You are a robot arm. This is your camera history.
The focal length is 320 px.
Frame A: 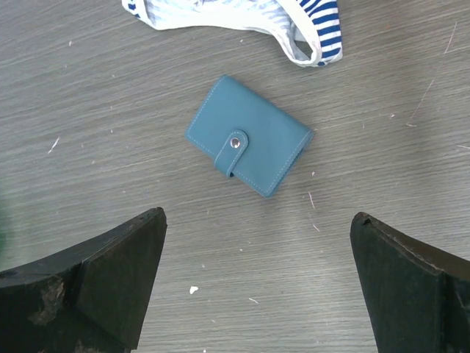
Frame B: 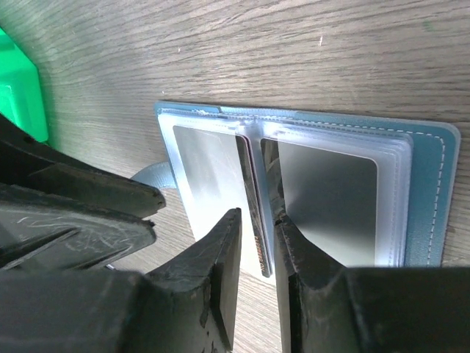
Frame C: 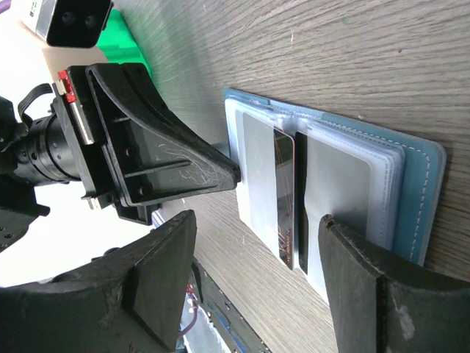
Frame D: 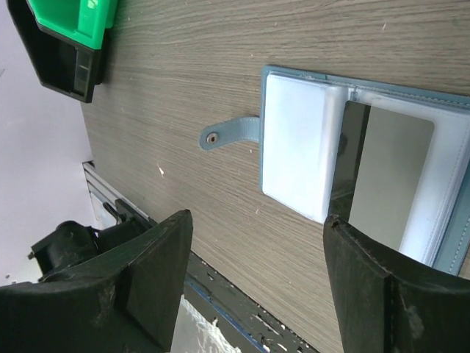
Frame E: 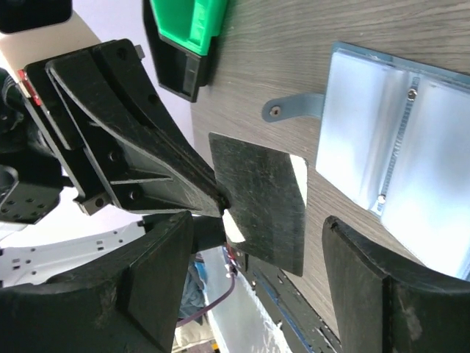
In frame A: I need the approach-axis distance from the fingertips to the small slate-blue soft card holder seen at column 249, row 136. 13.6 centimetres
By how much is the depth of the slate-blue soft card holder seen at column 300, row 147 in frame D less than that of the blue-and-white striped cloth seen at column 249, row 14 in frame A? 9.0 centimetres
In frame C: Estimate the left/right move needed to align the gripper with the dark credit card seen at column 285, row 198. right 1.6 centimetres
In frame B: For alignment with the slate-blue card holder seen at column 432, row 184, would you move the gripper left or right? right
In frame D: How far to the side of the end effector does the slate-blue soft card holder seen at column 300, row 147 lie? right 3.0 centimetres
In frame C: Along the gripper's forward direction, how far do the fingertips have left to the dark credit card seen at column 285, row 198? 2.2 centimetres
